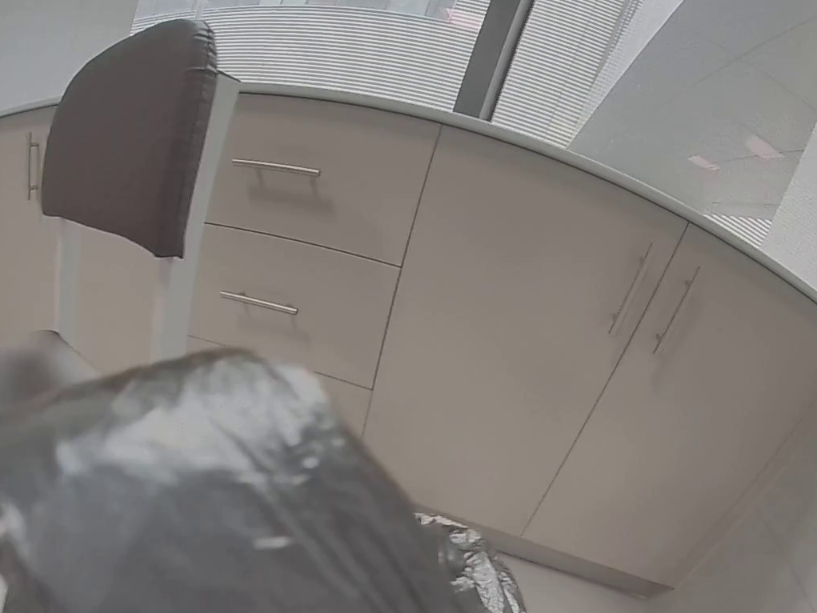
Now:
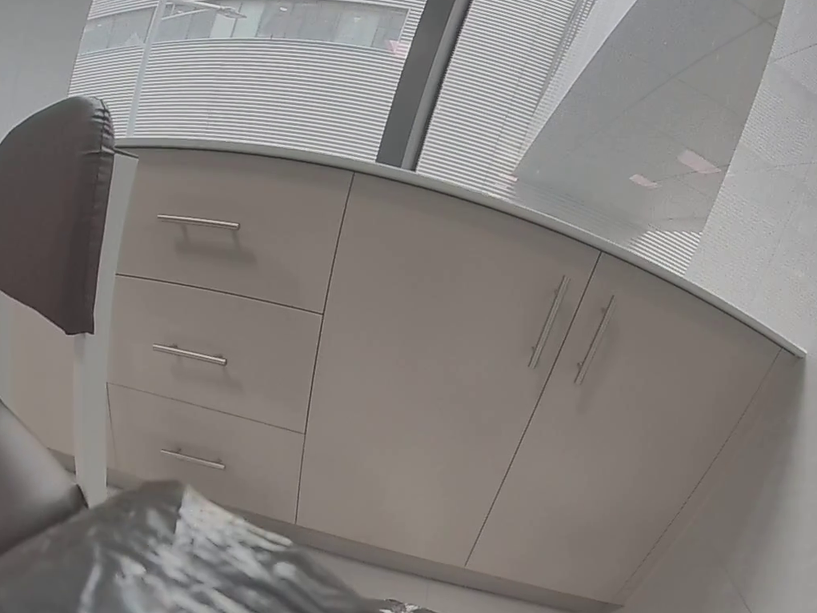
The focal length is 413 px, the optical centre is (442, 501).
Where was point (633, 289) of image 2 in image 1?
[717, 264]
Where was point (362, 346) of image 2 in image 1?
[439, 303]
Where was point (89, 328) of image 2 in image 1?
[178, 251]
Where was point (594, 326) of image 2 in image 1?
[675, 298]
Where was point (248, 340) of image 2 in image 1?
[320, 290]
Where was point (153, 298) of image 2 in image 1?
[222, 244]
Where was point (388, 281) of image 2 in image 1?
[471, 237]
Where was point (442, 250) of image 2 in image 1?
[528, 209]
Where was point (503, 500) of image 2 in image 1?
[567, 470]
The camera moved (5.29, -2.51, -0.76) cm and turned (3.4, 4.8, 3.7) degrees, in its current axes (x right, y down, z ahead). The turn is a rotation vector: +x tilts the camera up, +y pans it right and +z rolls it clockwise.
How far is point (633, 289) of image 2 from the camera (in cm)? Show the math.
Match in image 1: (717, 264)
Lens distortion: too large to triangulate
Depth: about 55.6 cm
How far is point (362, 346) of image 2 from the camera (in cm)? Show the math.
Match in image 1: (439, 303)
Lens distortion: too large to triangulate
Depth: about 63.9 cm
